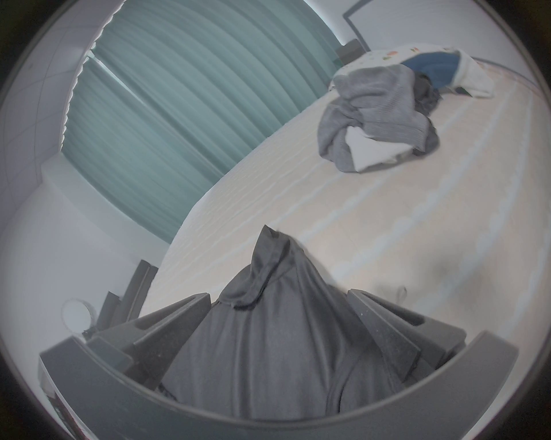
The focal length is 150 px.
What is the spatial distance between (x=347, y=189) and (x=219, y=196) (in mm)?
768

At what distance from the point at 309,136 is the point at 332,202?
37.4 centimetres

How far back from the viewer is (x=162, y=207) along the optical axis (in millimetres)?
1651

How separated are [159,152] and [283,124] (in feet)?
4.15

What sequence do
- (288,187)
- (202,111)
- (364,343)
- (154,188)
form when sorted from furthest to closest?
(154,188) > (202,111) > (288,187) > (364,343)

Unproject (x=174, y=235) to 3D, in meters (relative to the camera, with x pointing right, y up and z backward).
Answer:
(-1.541, -0.238, -2.001)

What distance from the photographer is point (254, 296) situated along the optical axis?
0.646 feet

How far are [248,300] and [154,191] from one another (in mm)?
1983

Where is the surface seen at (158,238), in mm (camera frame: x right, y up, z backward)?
(-1890, -295, -2028)

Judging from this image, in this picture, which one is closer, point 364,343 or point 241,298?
point 364,343

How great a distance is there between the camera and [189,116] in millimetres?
1037

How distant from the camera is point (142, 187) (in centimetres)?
142.4

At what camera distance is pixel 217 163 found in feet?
4.45

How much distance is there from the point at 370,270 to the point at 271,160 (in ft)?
1.82

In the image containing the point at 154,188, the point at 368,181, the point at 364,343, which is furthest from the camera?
the point at 154,188

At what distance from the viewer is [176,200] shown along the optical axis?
159.5cm

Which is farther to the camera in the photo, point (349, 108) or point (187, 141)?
point (187, 141)

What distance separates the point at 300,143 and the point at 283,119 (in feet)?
2.82

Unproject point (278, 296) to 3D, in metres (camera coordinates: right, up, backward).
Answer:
(0.005, -0.102, -0.185)

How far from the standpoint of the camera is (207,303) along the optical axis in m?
0.08

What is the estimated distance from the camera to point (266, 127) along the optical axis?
1.16 meters

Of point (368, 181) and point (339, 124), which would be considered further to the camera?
point (339, 124)

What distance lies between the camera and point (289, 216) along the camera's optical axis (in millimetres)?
280
